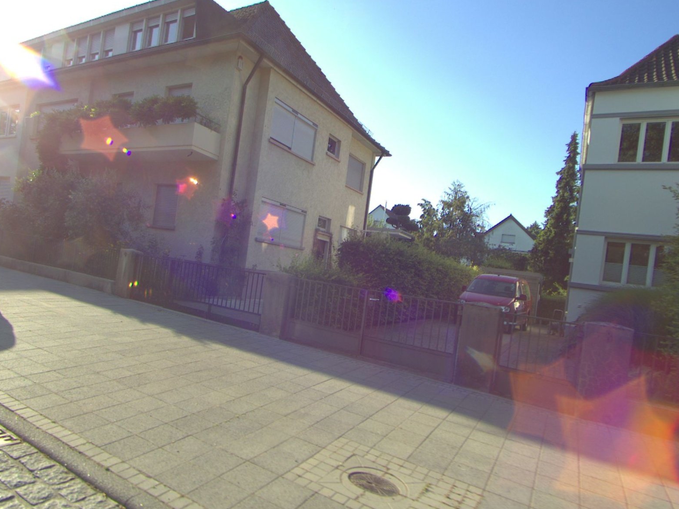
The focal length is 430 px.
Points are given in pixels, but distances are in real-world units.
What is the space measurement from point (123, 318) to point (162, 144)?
21.5 ft

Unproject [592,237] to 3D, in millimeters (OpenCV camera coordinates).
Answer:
(6817, -437, 12075)

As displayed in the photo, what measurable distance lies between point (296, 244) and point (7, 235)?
9.39 metres

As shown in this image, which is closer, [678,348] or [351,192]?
[678,348]

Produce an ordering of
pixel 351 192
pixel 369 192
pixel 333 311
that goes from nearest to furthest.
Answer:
1. pixel 333 311
2. pixel 351 192
3. pixel 369 192

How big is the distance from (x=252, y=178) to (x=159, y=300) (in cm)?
542

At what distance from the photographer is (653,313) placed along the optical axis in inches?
272

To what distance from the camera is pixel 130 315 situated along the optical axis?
25.2ft

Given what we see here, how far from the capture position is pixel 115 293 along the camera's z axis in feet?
31.6

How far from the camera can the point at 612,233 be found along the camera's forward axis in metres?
11.8

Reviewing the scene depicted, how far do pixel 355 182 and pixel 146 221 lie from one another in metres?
10.4

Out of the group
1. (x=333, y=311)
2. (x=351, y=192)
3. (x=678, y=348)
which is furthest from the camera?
(x=351, y=192)

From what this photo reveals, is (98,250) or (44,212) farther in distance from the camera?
(44,212)

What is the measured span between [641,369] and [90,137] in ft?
51.5

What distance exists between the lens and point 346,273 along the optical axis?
9.69 metres

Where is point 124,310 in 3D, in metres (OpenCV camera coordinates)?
(-4.15, 1.05, 7.99)

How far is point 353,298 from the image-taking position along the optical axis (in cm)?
897

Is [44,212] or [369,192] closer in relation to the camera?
[44,212]

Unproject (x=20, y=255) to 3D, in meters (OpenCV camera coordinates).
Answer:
(-9.91, 0.02, 12.70)

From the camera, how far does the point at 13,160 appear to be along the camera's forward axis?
17.7m

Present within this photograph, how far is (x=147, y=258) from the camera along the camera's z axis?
10.3 m

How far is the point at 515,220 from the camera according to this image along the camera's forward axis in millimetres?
63404

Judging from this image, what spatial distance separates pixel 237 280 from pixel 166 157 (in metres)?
4.23
